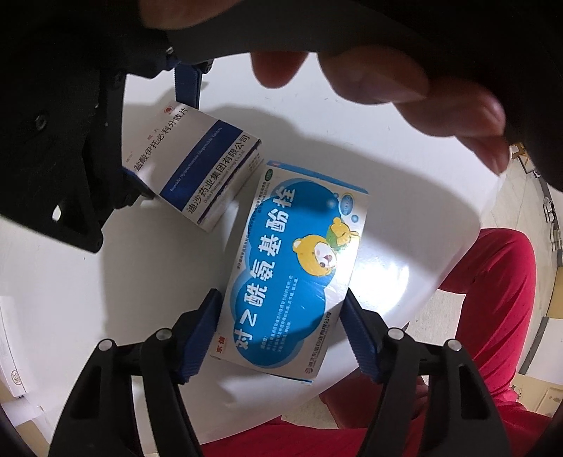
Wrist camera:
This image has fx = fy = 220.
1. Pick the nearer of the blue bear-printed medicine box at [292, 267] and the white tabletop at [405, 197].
The blue bear-printed medicine box.
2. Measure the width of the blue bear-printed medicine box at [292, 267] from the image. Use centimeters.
Roughly 5.8 centimeters.
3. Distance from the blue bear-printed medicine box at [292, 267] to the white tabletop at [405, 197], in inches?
Roughly 4.0 inches.
